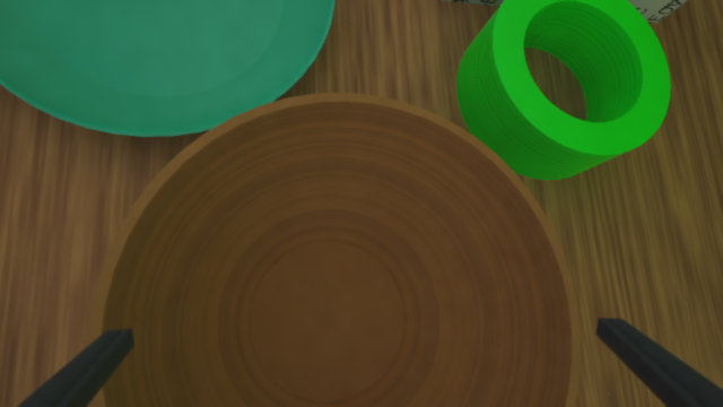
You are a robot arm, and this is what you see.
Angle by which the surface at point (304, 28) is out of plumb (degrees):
66°
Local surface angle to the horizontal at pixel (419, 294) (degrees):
45°
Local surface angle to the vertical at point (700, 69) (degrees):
90°
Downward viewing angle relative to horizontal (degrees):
72°
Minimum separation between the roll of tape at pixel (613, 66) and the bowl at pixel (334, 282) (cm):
6 centimetres
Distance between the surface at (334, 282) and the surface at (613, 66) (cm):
22 centimetres
